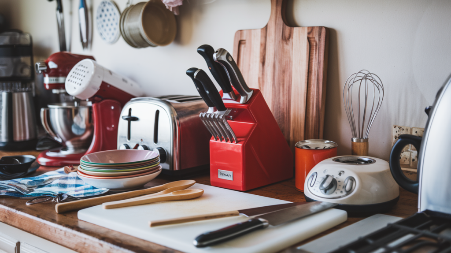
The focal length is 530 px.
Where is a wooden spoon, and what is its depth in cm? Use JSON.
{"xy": [121, 196], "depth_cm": 110.7}
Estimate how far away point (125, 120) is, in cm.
140.4
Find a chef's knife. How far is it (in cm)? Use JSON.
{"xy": [226, 214], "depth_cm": 98.6}
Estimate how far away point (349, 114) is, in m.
1.286
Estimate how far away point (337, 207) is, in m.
1.026
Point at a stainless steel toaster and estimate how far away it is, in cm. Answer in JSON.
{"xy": [168, 131], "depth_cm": 129.4}
